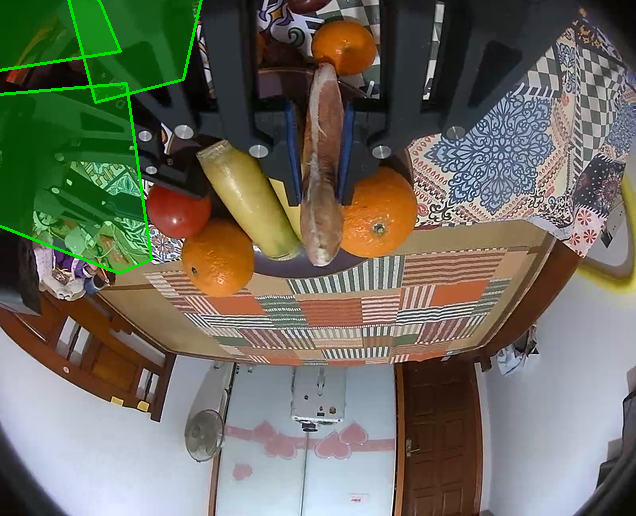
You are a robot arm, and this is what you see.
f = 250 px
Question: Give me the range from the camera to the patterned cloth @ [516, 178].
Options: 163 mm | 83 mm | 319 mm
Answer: 163 mm

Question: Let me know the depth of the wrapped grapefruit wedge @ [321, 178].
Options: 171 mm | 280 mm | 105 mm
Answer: 105 mm

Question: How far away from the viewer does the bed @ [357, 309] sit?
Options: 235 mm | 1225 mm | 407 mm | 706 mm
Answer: 706 mm

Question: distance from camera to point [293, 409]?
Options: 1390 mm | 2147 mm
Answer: 1390 mm

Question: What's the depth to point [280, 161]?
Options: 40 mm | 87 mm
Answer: 87 mm

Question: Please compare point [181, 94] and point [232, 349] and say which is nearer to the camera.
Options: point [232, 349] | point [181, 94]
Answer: point [181, 94]

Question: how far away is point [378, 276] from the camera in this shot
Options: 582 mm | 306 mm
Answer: 582 mm

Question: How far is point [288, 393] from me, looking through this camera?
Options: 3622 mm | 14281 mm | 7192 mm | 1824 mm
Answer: 1824 mm

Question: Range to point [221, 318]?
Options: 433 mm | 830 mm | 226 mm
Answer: 830 mm

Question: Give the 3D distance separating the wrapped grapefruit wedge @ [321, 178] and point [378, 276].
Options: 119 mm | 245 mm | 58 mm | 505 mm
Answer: 505 mm

